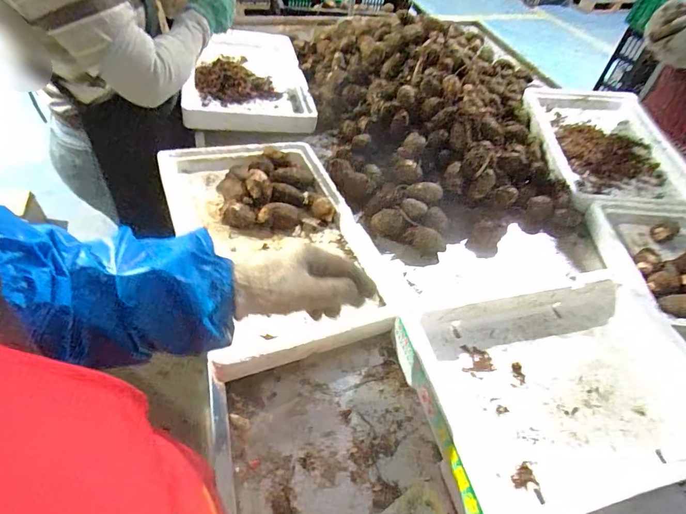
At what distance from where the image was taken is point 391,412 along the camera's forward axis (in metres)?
0.53

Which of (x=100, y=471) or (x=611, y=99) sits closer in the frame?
(x=100, y=471)

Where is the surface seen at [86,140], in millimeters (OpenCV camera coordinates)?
(-523, -238, 816)

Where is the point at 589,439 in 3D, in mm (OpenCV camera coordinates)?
(311, 231, 505)

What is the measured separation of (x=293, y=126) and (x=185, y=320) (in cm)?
73.2

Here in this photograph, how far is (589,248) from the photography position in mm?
779

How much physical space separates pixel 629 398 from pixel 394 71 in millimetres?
814

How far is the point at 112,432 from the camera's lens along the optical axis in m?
0.21

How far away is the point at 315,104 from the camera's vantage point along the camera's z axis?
101.9 centimetres

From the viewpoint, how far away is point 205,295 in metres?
0.36

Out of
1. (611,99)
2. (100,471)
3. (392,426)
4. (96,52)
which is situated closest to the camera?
(100,471)

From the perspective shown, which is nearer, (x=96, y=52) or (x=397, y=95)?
(x=96, y=52)

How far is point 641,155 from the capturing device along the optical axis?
2.942ft

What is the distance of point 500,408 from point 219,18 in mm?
875

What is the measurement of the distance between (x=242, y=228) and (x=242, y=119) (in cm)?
35.4

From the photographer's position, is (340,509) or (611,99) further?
(611,99)

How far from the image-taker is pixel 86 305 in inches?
13.22

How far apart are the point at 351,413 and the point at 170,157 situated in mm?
572

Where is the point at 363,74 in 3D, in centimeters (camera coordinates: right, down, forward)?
(5.3, -46.2, 100.9)

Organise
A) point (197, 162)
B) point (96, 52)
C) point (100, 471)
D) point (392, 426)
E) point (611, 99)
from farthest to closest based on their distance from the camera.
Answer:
point (611, 99), point (197, 162), point (96, 52), point (392, 426), point (100, 471)

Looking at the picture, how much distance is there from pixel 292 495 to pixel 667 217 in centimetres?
80.9

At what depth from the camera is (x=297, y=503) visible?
0.45 meters

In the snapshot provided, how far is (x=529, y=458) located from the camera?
0.49 metres
